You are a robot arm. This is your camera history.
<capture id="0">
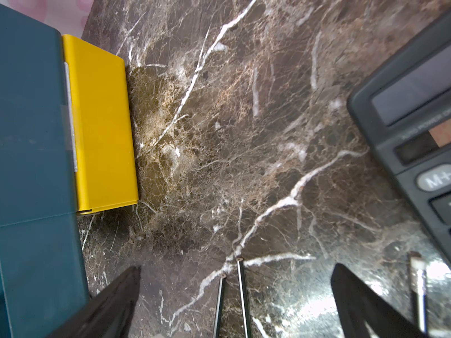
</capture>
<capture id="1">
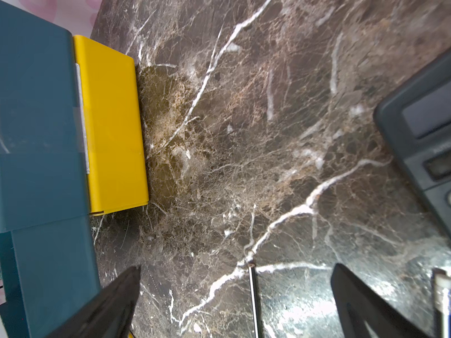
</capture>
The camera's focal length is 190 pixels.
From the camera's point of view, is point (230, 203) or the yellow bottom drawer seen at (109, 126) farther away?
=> The yellow bottom drawer seen at (109, 126)
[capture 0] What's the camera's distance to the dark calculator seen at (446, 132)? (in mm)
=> 94 mm
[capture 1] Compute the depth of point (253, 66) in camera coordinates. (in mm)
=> 182 mm
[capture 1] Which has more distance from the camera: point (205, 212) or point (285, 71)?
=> Point (205, 212)
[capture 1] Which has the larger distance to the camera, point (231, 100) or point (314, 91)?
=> Point (231, 100)
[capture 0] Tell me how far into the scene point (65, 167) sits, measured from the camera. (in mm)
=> 212 mm
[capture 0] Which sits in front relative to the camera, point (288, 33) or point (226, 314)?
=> Point (288, 33)
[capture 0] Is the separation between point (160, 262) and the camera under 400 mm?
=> Yes
